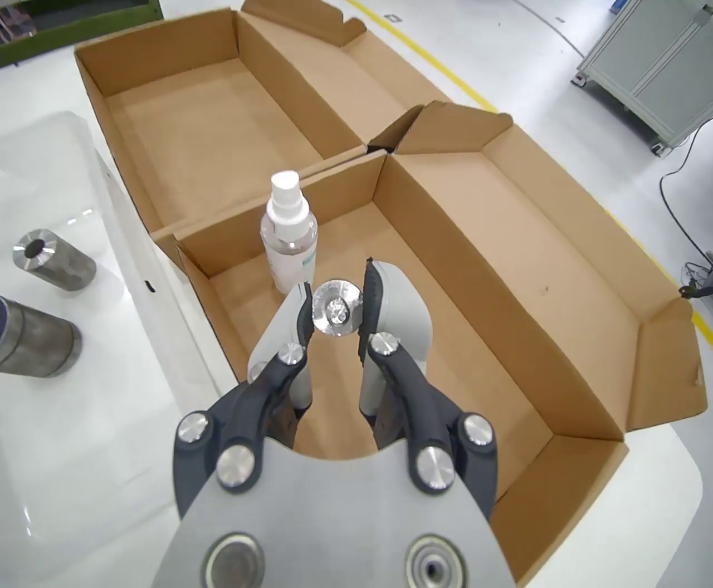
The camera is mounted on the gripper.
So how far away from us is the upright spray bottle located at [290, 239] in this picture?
0.174 m.
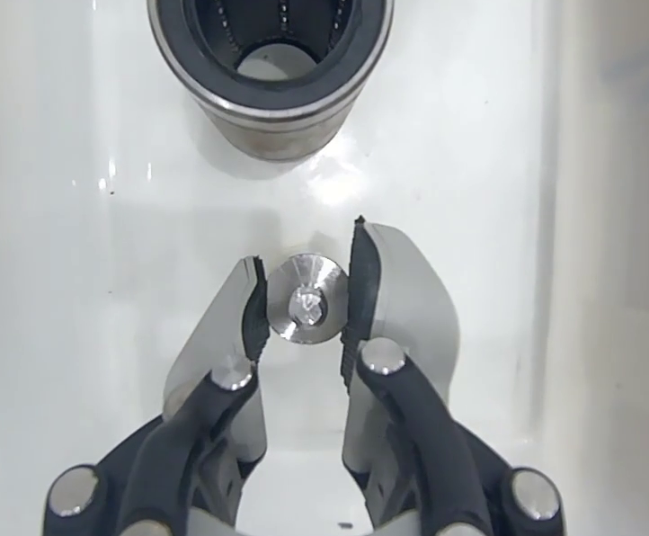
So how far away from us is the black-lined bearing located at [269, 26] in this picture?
0.132 m.
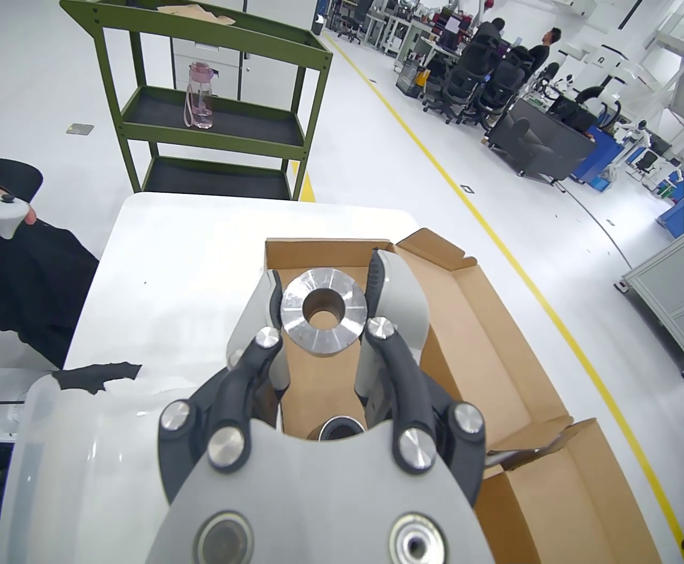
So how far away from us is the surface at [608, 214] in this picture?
2.984 m.
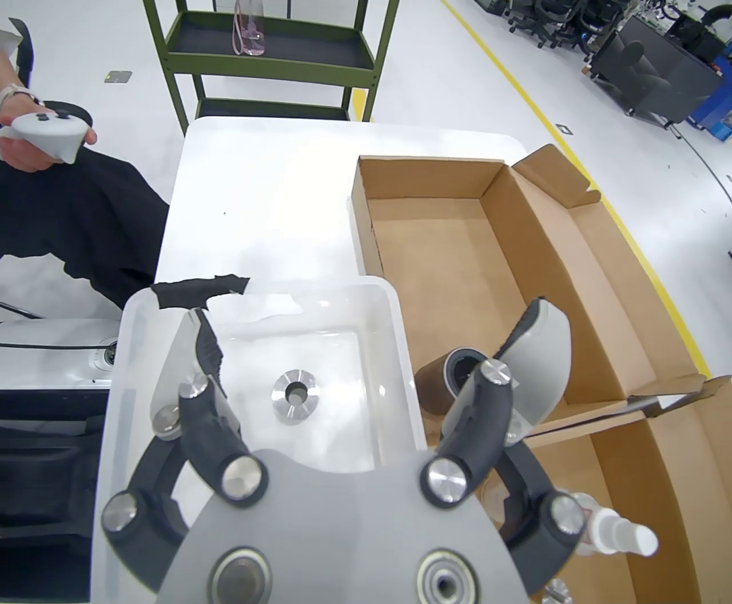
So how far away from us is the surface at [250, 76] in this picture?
0.801 m.
